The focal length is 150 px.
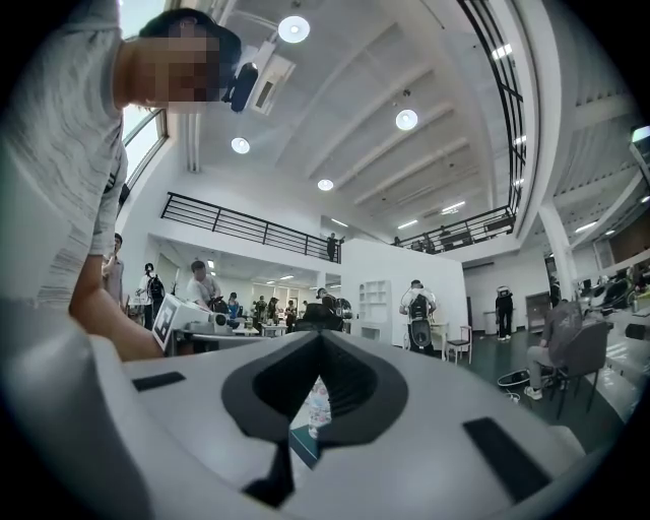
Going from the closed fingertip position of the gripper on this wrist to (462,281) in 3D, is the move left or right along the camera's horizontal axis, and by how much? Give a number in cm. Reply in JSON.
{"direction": "right", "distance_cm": 305.5}

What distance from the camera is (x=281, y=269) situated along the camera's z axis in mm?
5490

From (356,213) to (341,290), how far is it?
4268 mm

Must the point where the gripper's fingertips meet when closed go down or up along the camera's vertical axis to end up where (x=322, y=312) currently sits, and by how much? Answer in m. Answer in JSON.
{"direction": "down", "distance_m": 0.606}

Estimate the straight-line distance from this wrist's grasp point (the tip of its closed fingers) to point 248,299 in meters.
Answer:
8.731

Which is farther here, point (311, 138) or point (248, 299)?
point (248, 299)

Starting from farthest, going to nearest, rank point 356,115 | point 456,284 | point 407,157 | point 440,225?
point 440,225 > point 407,157 > point 356,115 > point 456,284

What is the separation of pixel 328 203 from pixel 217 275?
21.557 ft

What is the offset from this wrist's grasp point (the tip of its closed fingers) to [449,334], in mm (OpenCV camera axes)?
(2744, 1658, 2467)

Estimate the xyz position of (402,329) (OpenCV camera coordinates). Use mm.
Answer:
(2047, 1904, 3505)

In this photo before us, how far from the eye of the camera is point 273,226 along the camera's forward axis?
5.036 metres

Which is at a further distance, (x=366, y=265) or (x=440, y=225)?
(x=440, y=225)

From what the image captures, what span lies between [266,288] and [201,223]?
5.115 meters

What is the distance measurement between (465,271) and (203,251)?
29.266 feet

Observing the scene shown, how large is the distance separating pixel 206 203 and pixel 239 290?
502.6 centimetres

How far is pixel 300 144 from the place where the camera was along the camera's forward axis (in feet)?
15.175

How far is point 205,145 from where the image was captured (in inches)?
146.20

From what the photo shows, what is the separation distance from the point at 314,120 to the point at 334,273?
5336mm

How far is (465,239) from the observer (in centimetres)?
387.2

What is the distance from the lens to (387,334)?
3641mm

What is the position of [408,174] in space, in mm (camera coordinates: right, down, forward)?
(3453, -3337, 5335)

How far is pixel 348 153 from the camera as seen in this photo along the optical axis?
5.060m

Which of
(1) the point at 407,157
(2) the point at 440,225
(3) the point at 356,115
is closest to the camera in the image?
(3) the point at 356,115

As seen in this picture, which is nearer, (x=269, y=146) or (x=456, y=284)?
(x=456, y=284)

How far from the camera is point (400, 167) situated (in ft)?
17.410

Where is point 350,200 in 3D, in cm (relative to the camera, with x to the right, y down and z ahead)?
(141.0, -289.5, 764.2)

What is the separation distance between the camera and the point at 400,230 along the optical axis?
9072 millimetres
